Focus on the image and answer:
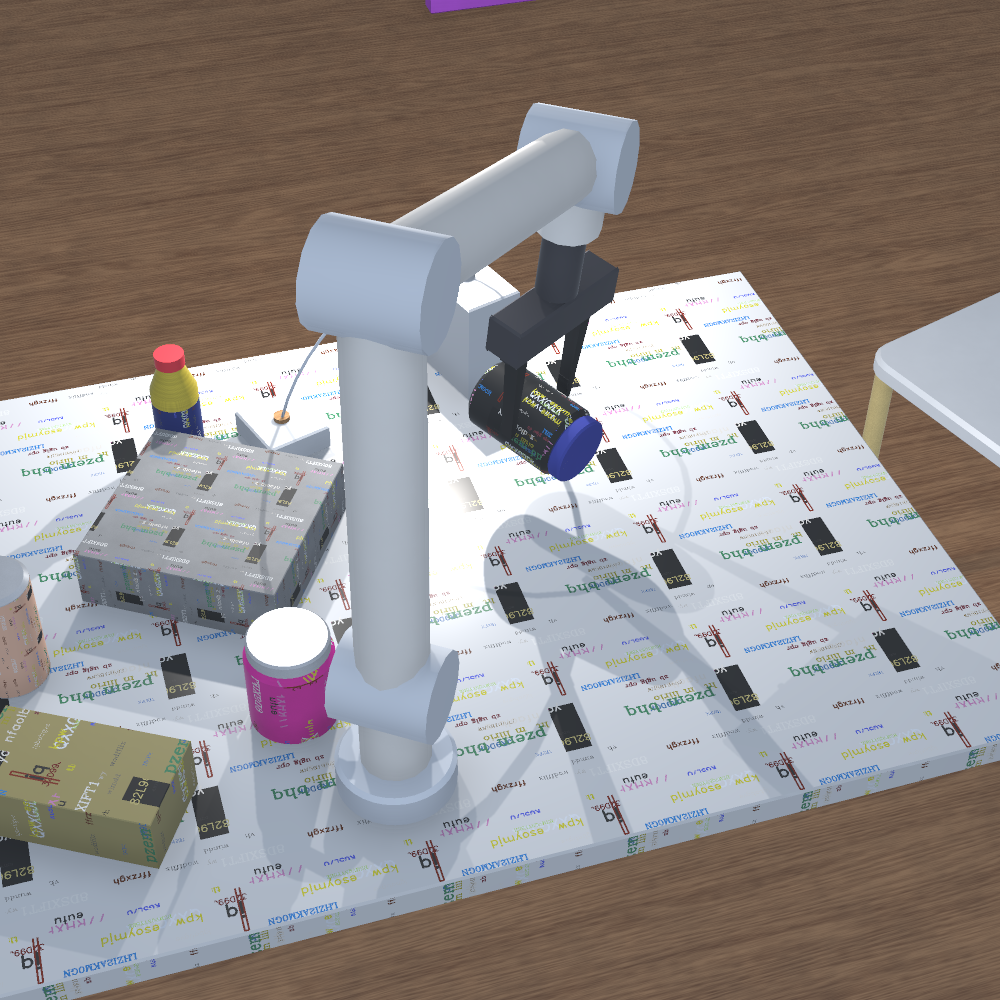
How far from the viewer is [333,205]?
342.9 cm

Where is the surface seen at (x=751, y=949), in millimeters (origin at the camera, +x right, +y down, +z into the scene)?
(318, 569, 2154)

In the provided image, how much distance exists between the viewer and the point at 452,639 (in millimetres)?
1588

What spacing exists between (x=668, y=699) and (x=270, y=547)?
394 mm

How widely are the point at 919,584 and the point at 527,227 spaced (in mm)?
609

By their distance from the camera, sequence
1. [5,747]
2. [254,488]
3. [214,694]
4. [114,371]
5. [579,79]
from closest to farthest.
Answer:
[5,747], [214,694], [254,488], [114,371], [579,79]

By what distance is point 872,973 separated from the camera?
6.991 feet

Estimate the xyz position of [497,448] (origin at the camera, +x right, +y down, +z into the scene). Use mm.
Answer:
(-3, -54, 1794)

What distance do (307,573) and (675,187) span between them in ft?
6.797

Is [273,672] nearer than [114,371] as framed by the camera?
Yes

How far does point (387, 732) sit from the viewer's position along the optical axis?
1.367m

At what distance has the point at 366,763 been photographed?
1.422 m

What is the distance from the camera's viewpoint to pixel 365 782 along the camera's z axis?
1418 millimetres

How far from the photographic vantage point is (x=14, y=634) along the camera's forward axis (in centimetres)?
147.6

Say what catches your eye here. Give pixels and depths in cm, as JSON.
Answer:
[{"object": "box", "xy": [92, 786], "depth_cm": 138.2}]

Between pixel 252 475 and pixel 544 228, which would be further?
pixel 252 475

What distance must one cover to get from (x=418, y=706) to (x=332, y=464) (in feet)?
1.323

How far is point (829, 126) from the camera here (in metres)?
3.690
